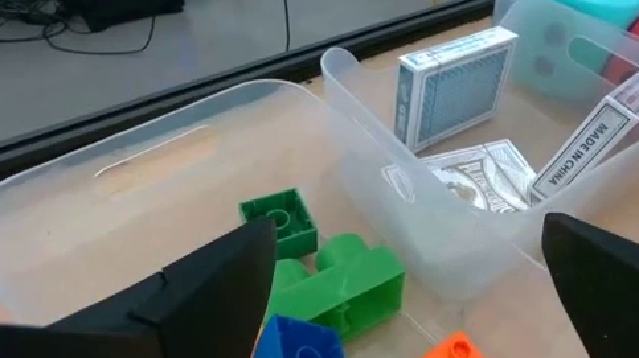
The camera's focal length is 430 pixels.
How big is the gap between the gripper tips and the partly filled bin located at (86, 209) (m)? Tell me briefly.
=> 0.22m, roughly.
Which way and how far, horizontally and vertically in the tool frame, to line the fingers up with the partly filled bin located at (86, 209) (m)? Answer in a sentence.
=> Shift 0.17m left and 0.06m down.
